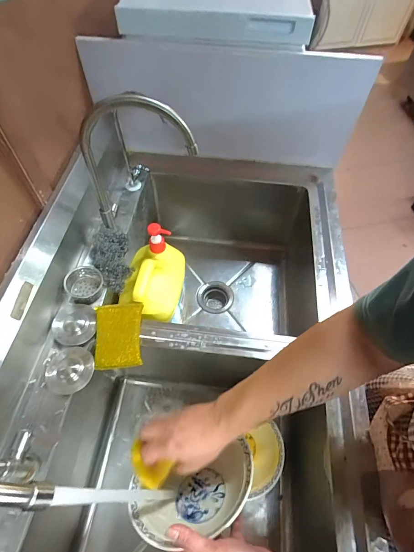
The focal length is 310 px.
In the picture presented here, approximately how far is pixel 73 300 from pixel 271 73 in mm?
702

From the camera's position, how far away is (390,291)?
32.8 centimetres

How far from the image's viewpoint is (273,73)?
0.754 m

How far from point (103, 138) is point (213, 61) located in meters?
0.330

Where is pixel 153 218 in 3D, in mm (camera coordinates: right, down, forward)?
(-170, -183, 995)

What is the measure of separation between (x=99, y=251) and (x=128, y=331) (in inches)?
7.80

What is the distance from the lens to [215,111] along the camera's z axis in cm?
95.9

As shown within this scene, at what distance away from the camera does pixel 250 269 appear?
1.014 metres

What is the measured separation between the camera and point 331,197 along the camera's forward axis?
818 mm

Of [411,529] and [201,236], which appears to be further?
[201,236]

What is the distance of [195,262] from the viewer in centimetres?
100.9

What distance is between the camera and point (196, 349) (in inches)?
23.52

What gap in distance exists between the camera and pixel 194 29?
0.780 metres

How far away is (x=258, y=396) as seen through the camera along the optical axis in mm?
413

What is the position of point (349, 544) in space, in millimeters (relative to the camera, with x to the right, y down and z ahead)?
(203, 384, 445)

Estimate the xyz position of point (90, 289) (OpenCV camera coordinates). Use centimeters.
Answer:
(-24.7, 2.9, 66.0)

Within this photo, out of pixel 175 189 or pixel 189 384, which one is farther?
pixel 175 189

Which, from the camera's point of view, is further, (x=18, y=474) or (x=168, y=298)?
(x=168, y=298)

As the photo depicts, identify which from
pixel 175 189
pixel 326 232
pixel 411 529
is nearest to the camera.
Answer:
pixel 411 529

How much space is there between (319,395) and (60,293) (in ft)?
1.704

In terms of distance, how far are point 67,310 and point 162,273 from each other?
21.9cm

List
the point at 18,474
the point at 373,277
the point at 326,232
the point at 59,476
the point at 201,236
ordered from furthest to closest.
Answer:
1. the point at 373,277
2. the point at 201,236
3. the point at 326,232
4. the point at 59,476
5. the point at 18,474

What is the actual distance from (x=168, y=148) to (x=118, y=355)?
62.3cm
